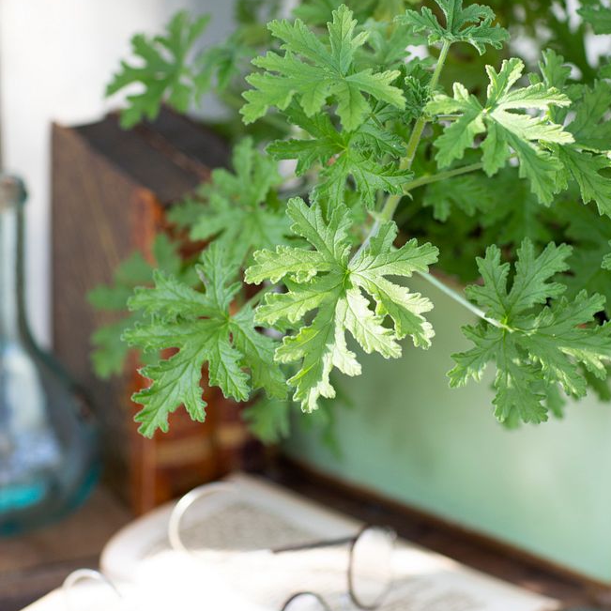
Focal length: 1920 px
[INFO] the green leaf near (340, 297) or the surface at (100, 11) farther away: the surface at (100, 11)
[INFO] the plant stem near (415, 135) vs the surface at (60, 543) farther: the surface at (60, 543)
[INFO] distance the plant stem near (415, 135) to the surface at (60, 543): 35 cm
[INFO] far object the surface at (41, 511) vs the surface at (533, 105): the surface at (41, 511)
